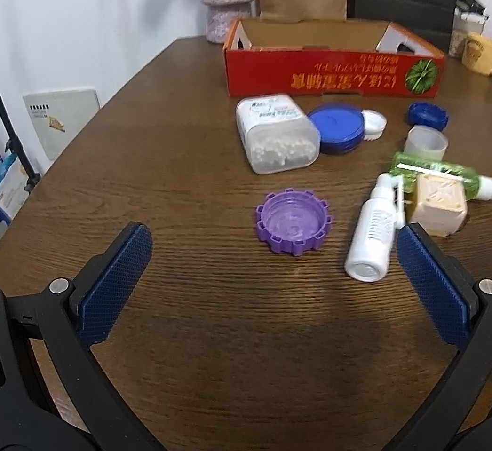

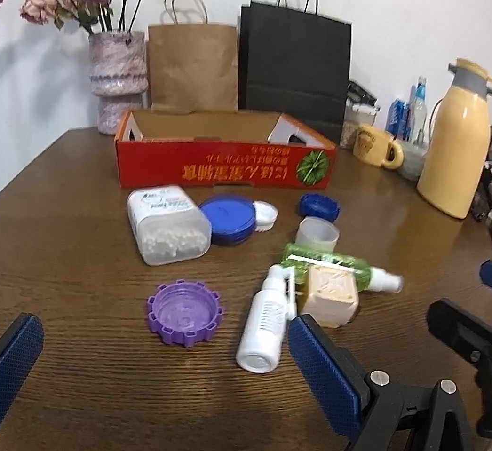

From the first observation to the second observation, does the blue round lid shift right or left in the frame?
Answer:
left
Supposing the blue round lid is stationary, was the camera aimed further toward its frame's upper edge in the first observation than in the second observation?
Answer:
no
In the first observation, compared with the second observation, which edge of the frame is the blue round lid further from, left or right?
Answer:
left
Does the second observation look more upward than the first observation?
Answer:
yes
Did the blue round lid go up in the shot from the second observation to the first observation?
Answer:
yes
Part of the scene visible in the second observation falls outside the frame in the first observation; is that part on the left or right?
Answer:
right
